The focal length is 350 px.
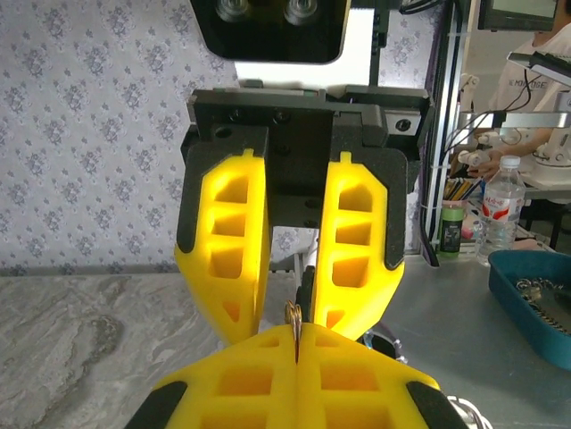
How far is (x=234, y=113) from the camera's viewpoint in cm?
13.0

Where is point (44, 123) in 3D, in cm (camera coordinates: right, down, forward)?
(-49.7, -18.5, 70.0)

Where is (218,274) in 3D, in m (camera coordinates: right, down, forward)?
(-0.023, 0.019, 0.114)

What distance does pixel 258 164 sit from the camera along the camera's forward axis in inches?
4.59

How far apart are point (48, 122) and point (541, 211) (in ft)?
5.41

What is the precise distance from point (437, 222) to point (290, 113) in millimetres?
701

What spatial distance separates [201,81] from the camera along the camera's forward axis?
676 mm

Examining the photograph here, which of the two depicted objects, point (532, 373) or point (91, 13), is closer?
point (532, 373)

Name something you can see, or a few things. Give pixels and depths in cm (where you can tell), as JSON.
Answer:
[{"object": "teal tray", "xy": [504, 286], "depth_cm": 57.3}, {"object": "person", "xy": [558, 49]}, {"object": "monitor", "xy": [526, 11]}, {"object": "water bottle", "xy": [500, 210]}]

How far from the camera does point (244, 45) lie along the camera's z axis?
0.12 meters

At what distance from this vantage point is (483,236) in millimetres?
723

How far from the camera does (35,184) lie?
748 mm

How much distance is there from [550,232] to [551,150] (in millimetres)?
501

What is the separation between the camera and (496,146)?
42.32 inches

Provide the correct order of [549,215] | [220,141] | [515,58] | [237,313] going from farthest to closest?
[549,215] → [515,58] → [220,141] → [237,313]

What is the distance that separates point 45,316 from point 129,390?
267 millimetres

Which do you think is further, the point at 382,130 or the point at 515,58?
the point at 515,58

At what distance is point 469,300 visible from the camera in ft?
2.06
